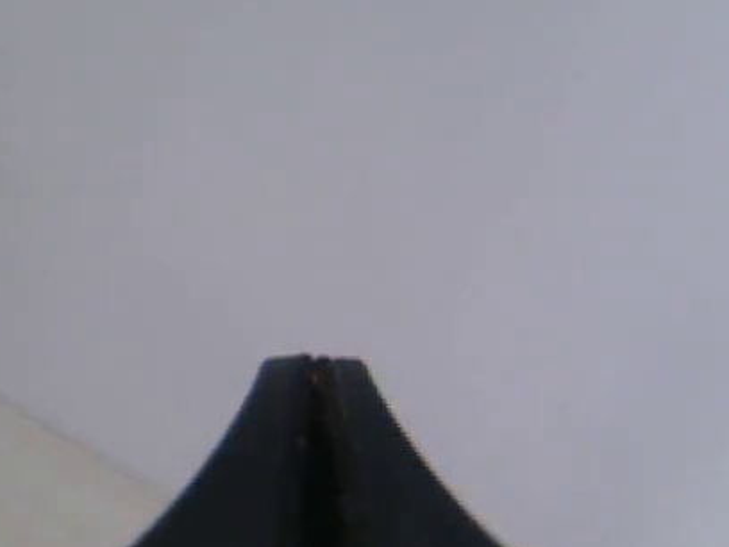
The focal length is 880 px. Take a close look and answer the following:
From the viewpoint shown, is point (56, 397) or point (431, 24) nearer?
point (431, 24)

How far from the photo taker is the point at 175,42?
0.629 metres

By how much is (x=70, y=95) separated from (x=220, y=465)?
0.605m

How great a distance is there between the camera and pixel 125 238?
2.205ft

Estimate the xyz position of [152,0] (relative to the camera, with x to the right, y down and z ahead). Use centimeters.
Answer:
(-15.4, -19.8, 61.8)

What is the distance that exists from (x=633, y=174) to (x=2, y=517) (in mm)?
504

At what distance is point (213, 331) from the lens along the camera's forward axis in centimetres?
69.6

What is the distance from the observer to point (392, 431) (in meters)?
0.097

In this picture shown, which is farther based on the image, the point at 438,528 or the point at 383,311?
the point at 383,311

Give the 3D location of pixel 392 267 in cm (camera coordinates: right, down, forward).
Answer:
(2.1, -0.5, 68.6)

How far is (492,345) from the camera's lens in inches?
27.81

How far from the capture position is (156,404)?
2.325 feet

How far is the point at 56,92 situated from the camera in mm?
636

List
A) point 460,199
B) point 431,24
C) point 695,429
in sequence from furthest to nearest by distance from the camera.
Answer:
point 695,429 → point 460,199 → point 431,24

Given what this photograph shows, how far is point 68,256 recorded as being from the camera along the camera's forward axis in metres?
0.673

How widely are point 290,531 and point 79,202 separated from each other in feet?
2.045

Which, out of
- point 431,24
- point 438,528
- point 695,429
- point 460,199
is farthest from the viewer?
point 695,429

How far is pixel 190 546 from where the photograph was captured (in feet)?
0.245

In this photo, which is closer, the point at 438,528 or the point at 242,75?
the point at 438,528

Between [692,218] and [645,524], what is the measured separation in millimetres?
252

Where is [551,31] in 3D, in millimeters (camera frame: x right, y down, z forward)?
(134, -174, 629)

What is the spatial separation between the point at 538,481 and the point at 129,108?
0.437 metres

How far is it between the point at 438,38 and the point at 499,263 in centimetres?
17.9
